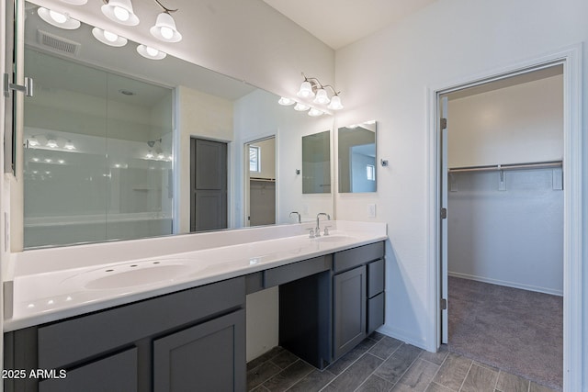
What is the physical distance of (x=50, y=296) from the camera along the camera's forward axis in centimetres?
86

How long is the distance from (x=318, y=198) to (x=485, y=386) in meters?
1.70

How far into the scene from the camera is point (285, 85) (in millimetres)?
2160

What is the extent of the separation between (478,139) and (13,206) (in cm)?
427

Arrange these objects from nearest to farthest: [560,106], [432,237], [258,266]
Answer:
[258,266]
[432,237]
[560,106]

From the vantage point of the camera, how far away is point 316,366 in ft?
5.88

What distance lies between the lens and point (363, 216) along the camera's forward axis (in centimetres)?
240

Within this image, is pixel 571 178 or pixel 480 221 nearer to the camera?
pixel 571 178

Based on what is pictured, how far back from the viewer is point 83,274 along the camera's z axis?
112 cm

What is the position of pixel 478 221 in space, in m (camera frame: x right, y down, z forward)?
(2.38, 0.33, 3.47)

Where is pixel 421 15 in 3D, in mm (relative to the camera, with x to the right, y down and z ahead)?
(972, -1383, 2051)

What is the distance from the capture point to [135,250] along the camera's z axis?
136 centimetres

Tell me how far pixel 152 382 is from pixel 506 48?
254 cm

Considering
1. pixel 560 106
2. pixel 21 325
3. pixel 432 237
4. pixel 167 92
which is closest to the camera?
pixel 21 325

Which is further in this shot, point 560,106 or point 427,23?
point 560,106

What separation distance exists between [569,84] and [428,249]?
1.25m

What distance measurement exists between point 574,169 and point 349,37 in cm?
189

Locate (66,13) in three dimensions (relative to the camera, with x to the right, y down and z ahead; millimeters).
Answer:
(-1020, -820, 1204)

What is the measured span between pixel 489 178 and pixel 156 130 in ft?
12.3

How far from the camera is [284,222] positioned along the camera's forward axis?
2.22 meters

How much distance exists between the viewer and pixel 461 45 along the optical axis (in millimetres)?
1866

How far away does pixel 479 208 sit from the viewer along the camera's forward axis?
346 cm

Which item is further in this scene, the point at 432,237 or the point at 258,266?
the point at 432,237
